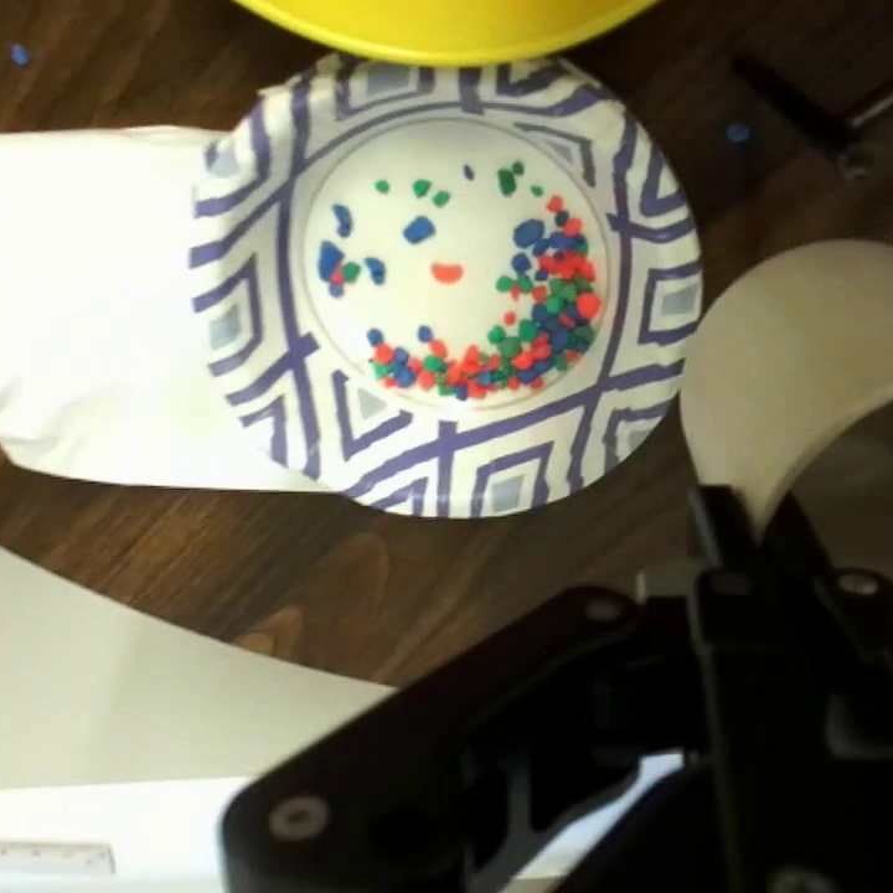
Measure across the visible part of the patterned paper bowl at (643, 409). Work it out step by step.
Physical span ≈ 14.8 cm
Opposite edges: (198, 282), (701, 293)
Apparent span = √((701 - 198)² + (293 - 282)²) = 503 px
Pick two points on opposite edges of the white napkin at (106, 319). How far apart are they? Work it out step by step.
Physical span ≈ 12.3 cm
Opposite edges: (54, 131), (153, 484)
Apparent span = √((153 - 54)² + (484 - 131)²) = 367 px
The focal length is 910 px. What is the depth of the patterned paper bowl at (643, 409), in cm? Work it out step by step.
Distance = focal length · physical span / apparent span = 910 · 14.8 / 503 = 26.8 cm
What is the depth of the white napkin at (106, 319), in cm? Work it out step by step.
Distance = focal length · physical span / apparent span = 910 · 12.3 / 367 = 30.5 cm
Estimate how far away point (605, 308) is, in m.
0.307
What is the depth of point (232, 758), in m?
0.721
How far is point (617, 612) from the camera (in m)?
0.119
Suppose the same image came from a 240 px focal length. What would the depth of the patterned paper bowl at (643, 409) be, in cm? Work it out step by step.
Distance = focal length · physical span / apparent span = 240 · 14.8 / 503 = 7.1 cm
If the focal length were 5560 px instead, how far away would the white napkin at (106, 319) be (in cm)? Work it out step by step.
Distance = focal length · physical span / apparent span = 5560 · 12.3 / 367 = 186.3 cm
